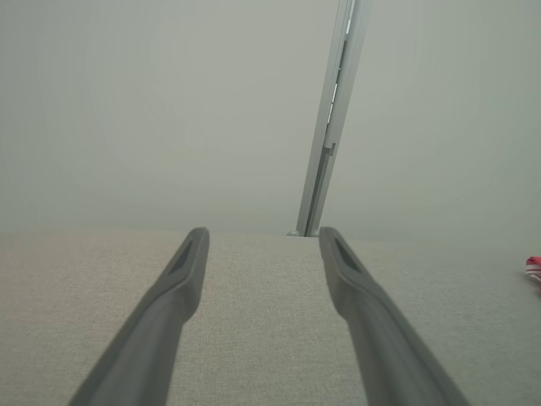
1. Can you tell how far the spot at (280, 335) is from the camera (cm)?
roughly 27.7 cm
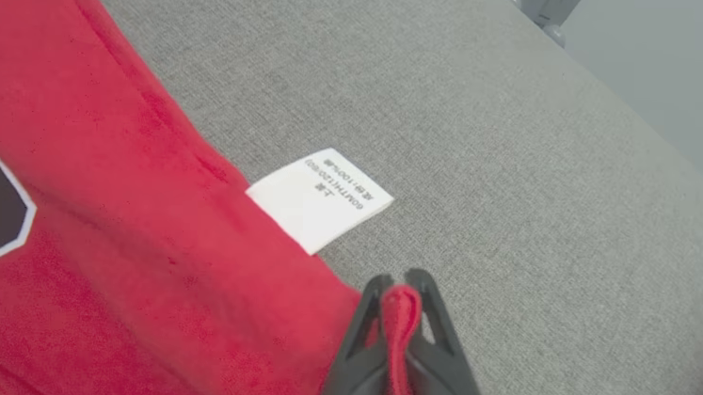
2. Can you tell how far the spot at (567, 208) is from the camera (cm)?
roughly 24.9 cm
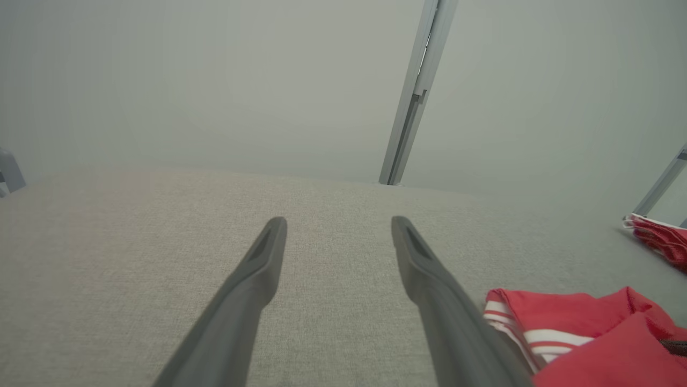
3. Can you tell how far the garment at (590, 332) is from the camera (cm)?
roughly 19.2 cm
